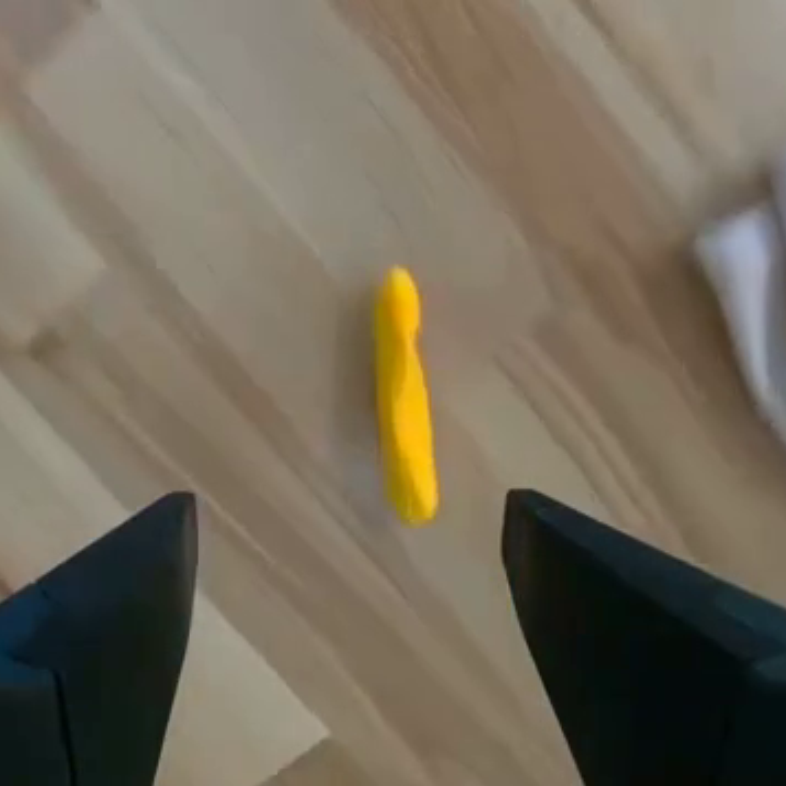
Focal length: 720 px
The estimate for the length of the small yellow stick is 68 mm.
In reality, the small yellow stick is 14 mm wide.
